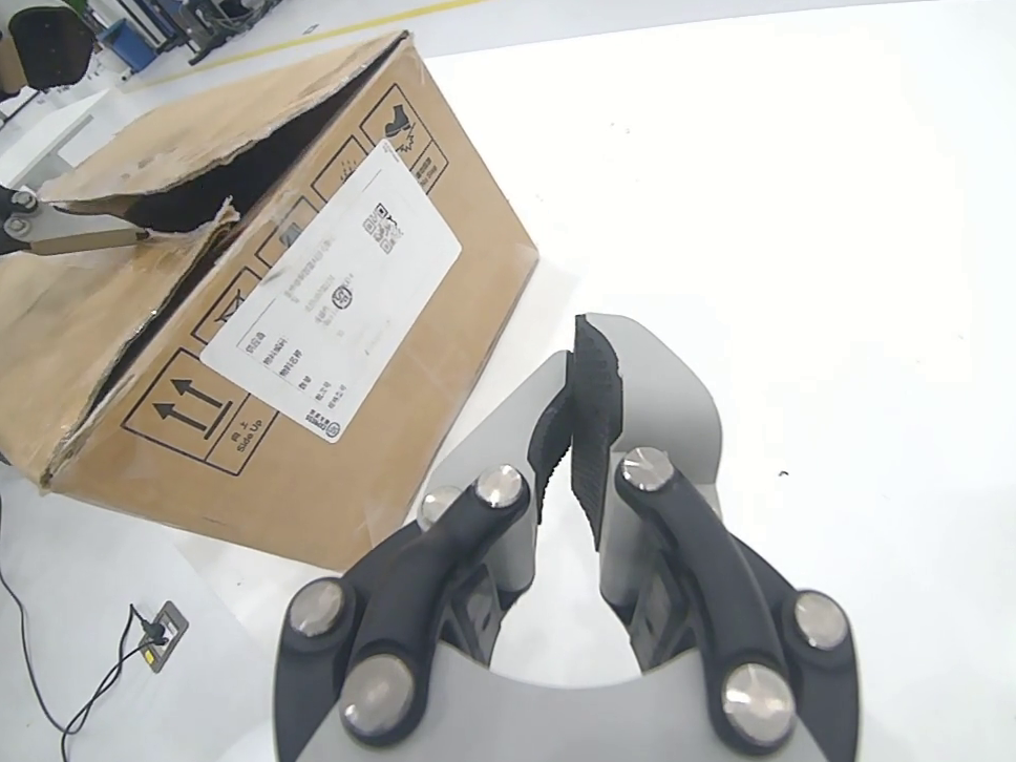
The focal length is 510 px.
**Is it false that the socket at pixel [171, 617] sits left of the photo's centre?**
no

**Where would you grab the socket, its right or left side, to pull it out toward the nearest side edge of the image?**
left

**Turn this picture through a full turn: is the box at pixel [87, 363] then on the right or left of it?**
left

